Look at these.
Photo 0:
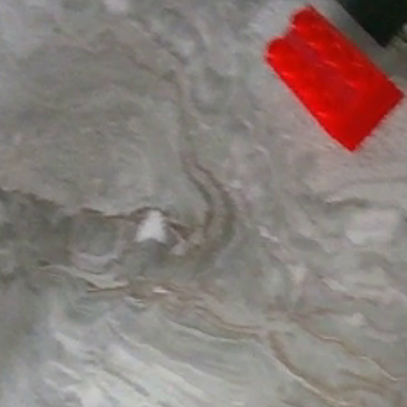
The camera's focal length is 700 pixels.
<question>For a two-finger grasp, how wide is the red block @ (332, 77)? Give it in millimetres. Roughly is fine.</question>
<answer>~31 mm</answer>
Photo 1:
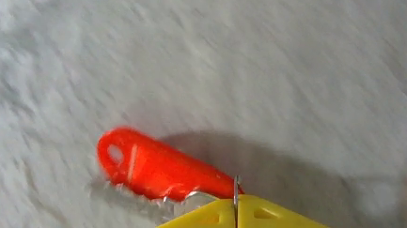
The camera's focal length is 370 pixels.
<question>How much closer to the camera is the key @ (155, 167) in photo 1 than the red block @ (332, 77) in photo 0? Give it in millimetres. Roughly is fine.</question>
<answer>174 mm</answer>
